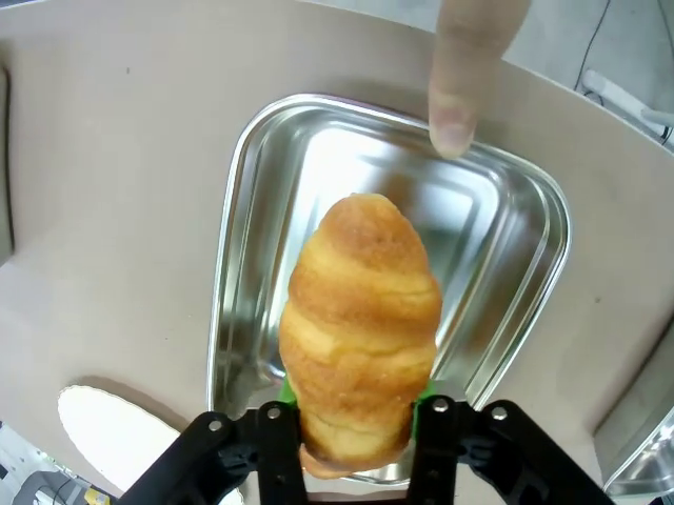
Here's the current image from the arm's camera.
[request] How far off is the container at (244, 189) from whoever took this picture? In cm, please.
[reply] Maybe 13.7 centimetres.
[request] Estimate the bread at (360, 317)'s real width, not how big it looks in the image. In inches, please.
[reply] Looks like 1.8 inches.
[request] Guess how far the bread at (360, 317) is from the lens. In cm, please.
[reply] The bread at (360, 317) sits about 9.8 centimetres away.
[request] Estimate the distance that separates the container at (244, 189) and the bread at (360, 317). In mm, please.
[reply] Close to 70 millimetres.
